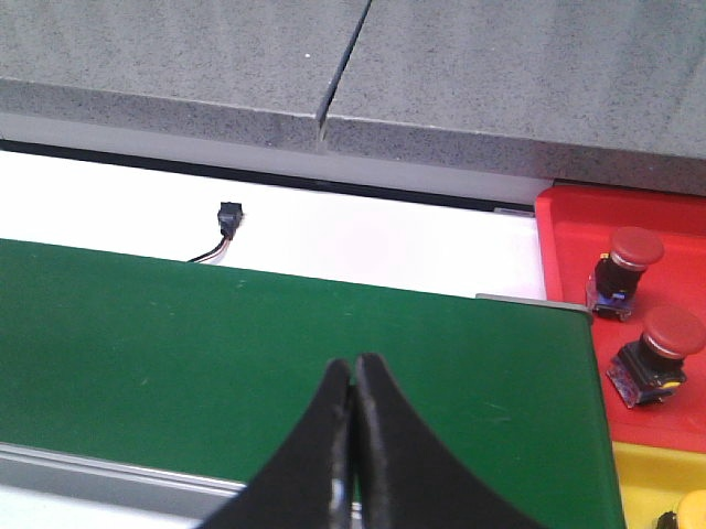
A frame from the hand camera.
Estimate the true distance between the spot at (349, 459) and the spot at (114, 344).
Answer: ~12.1 inches
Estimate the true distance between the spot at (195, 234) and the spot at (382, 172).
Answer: ~7.5 inches
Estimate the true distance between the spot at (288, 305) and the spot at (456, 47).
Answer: ~14.6 inches
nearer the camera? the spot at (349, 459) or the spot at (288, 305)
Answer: the spot at (349, 459)
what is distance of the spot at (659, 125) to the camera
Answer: ~19.1 inches
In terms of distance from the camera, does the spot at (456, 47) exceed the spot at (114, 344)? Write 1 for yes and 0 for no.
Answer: 1
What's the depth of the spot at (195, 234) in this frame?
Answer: ~20.5 inches
